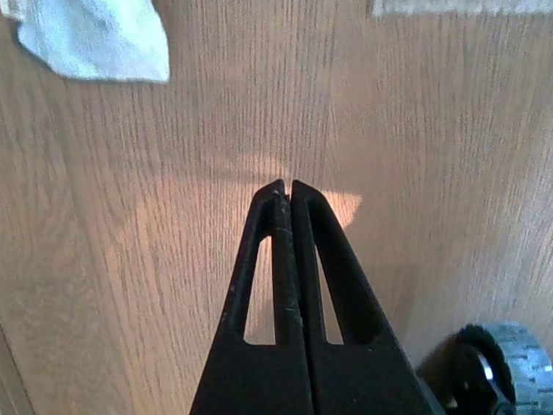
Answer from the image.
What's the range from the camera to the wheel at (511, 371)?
52.6 centimetres

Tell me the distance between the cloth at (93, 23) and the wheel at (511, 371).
52.6 centimetres

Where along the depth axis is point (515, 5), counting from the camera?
42.3 centimetres

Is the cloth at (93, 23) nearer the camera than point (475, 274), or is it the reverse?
the cloth at (93, 23)

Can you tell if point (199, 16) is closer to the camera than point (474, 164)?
yes

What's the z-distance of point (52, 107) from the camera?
42.0 centimetres

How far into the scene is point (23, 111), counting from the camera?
41.7 centimetres

